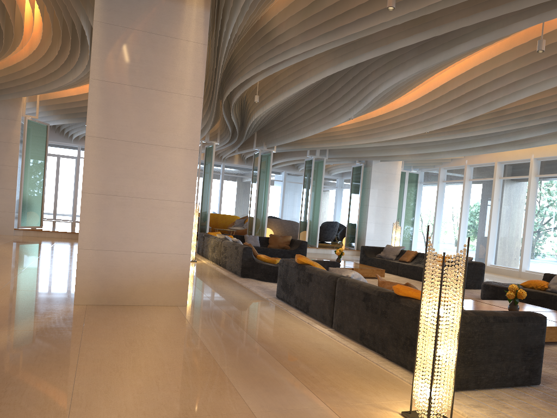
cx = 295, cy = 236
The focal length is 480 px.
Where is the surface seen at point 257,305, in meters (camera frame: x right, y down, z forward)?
(-0.49, 0.89, 6.27)

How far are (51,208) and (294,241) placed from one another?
41.9ft

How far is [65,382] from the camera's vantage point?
3.07 metres

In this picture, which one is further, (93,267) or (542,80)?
(542,80)

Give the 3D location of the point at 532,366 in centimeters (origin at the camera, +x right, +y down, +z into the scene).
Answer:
(184, 100, 373)

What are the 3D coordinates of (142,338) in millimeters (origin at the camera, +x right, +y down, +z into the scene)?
(-1345, 896, 4242)

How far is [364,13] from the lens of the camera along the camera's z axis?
18.4ft

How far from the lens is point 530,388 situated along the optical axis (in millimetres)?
3721

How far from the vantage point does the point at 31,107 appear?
1462 cm

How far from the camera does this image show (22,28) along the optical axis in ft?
28.3

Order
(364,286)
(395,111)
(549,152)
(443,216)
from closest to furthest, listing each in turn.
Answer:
(364,286)
(395,111)
(549,152)
(443,216)

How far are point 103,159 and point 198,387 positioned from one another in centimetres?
324

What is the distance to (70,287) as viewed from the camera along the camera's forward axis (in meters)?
6.40

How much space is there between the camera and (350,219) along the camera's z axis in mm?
18556

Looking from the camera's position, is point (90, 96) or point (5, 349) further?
point (90, 96)

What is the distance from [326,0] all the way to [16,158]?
37.3 ft

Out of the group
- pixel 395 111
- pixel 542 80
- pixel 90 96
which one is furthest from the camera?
pixel 395 111

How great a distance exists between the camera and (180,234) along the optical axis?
18.9 ft

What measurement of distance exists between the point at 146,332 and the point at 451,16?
481cm

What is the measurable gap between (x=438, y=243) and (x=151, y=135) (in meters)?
14.3

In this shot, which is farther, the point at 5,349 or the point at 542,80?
the point at 542,80

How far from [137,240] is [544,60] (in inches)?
248

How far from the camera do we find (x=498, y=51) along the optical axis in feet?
24.1
